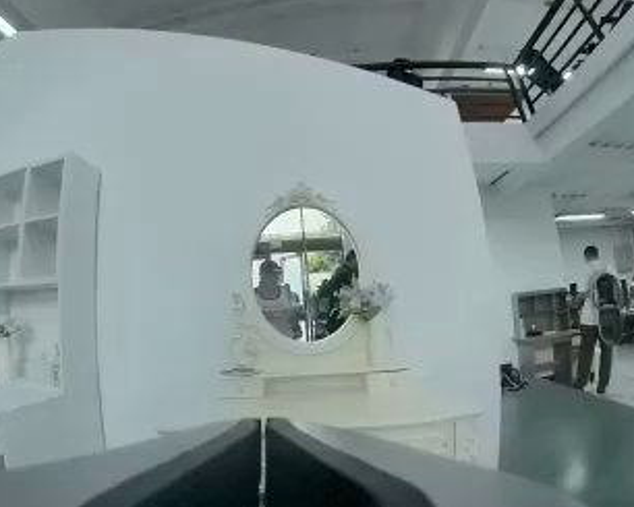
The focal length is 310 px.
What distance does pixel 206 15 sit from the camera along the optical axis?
405.6cm

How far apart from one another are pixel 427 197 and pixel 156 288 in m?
1.29

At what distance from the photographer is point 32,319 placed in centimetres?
124.5

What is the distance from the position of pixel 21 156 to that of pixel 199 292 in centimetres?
159.8

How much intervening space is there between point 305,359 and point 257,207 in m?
0.68

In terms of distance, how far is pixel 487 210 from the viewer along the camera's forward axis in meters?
4.12

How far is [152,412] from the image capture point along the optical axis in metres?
1.21

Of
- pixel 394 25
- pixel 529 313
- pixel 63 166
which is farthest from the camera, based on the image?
pixel 394 25

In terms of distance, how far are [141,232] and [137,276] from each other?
0.21 metres

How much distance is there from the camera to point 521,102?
3.21 metres

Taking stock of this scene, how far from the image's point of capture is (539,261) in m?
4.01

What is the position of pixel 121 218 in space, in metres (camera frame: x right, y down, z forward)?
(-0.976, -0.185, 1.368)

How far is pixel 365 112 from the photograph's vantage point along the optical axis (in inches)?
56.59

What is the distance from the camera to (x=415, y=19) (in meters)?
4.27

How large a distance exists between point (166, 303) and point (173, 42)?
1.57 m

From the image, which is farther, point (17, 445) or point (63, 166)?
point (63, 166)

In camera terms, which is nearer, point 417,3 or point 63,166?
point 63,166

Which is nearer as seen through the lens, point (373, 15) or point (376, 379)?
point (376, 379)

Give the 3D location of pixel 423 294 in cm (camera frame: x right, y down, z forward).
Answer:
(44.6, 17.0, 129.2)

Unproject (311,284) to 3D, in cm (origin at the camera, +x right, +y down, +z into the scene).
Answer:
(-2.0, 13.0, 130.2)

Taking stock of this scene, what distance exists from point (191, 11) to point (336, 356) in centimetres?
541.4

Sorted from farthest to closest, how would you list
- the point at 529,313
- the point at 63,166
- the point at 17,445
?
the point at 529,313
the point at 63,166
the point at 17,445

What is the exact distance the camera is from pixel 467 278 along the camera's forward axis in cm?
131.4
